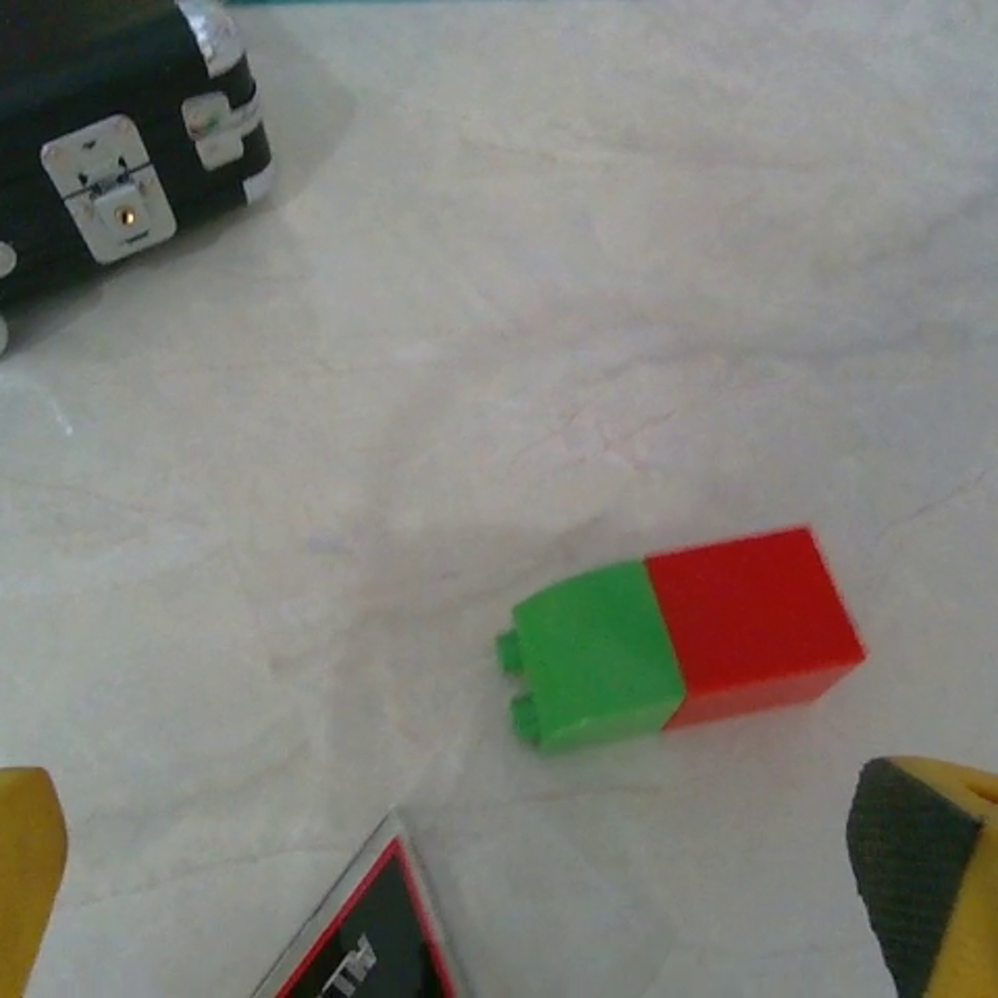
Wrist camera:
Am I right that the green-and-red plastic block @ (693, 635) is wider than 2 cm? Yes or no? Yes
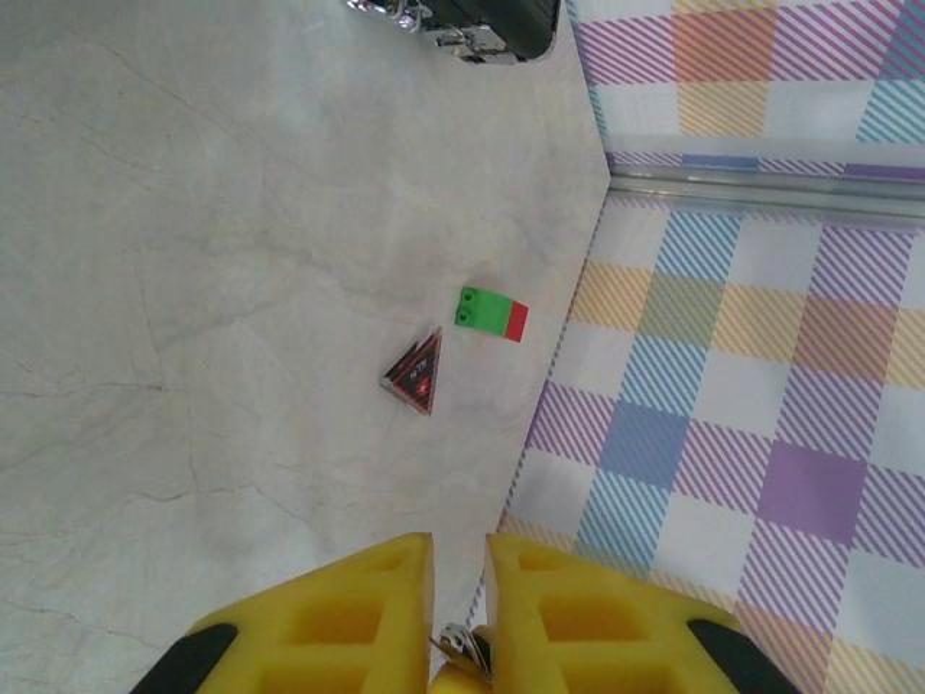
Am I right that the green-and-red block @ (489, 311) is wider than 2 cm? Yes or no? Yes
